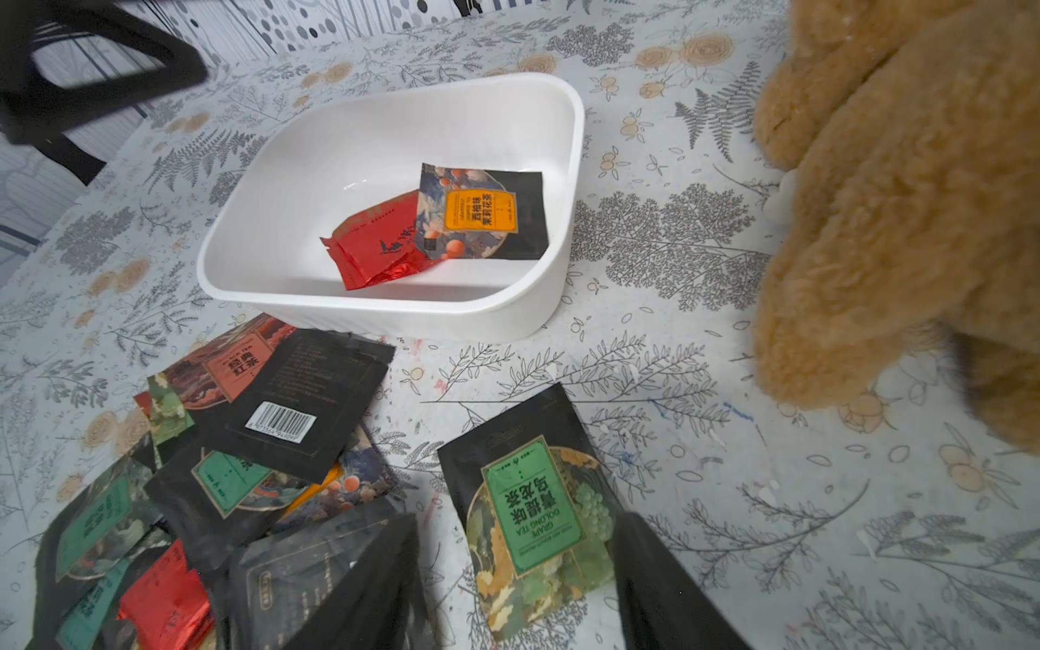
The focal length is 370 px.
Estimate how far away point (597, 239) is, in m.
0.25
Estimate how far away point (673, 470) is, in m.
0.18
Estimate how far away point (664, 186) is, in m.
0.25
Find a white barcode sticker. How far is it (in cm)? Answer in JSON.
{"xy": [276, 421], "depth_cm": 21.1}
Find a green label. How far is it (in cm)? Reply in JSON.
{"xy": [536, 513], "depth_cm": 17.9}
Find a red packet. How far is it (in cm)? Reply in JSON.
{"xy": [374, 251], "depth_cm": 25.6}
